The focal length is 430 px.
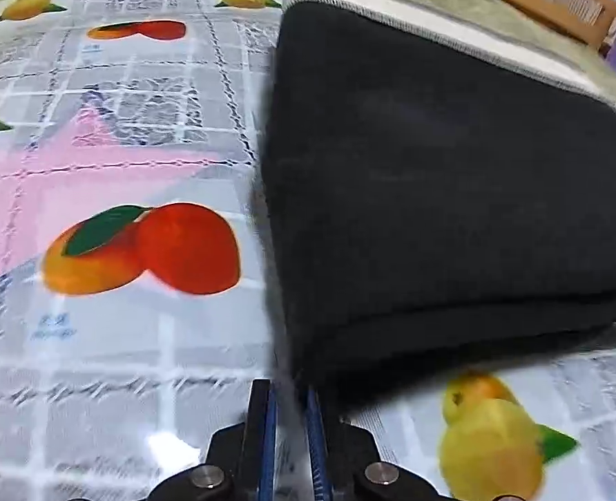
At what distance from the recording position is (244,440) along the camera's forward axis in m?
0.091

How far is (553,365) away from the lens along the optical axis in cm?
18.0

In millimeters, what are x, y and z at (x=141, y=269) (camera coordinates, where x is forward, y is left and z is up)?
(159, 66, -7)

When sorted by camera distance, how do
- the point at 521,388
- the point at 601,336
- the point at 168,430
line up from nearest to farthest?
the point at 168,430 → the point at 521,388 → the point at 601,336

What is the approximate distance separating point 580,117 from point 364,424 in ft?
1.051

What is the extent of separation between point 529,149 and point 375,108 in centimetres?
10.2

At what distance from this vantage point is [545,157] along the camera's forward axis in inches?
9.14

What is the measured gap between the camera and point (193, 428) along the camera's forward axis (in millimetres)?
122

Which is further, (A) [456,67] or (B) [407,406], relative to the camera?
(A) [456,67]

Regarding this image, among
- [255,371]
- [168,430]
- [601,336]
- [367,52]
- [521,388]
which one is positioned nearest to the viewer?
[168,430]

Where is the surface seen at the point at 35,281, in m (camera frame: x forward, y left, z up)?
(0.142, 0.106, -0.010)

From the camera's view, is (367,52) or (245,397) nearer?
(245,397)

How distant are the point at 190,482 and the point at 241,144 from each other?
193mm

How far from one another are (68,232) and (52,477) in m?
0.103

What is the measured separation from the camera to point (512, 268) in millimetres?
156

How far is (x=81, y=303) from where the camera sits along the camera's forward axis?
0.142m

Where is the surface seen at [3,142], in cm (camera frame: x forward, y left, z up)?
(19.1, 17.1, 6.5)

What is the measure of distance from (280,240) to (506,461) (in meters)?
0.126

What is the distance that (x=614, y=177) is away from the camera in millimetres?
256

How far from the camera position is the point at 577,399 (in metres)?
0.169

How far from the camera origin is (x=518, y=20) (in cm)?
91.3

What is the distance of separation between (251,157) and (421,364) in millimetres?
138
